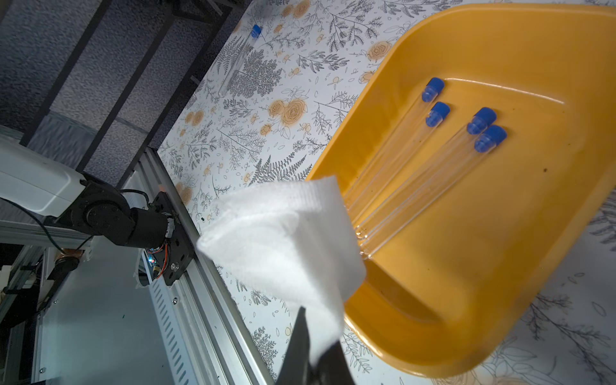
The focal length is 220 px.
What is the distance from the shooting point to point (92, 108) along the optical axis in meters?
0.498

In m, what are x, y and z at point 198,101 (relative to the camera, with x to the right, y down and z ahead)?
(-0.271, -0.207, 0.517)

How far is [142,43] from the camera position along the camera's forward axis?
50.2 cm

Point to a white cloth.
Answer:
(283, 240)

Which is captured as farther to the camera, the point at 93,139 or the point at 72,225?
the point at 93,139

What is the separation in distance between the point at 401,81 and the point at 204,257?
0.356m

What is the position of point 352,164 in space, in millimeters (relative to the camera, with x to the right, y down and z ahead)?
(44, -29, 230)

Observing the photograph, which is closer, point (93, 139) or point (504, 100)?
point (504, 100)

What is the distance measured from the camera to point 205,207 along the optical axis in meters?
0.384

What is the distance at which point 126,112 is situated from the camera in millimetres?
538

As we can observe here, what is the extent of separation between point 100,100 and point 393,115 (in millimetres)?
649

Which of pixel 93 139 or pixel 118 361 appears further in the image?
pixel 93 139

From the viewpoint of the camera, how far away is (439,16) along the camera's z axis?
185mm

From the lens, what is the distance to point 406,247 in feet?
0.669

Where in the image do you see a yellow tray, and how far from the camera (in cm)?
(500,39), 17.6 cm

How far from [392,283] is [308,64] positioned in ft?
1.065

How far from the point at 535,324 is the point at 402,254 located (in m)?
0.095

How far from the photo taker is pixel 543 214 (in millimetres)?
156

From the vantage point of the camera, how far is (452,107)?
0.218 metres
